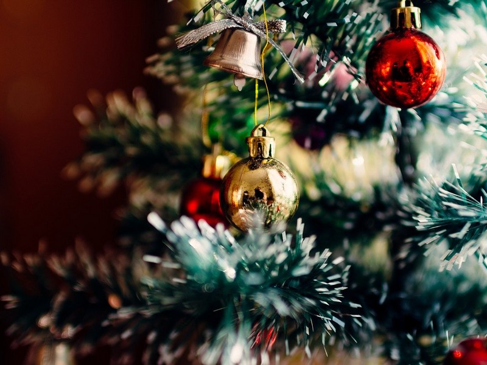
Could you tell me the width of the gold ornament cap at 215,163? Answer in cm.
1.2 centimeters
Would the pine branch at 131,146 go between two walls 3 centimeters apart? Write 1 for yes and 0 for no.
0
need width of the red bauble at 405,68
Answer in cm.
2.9 centimeters
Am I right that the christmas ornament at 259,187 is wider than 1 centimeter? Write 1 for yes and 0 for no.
1
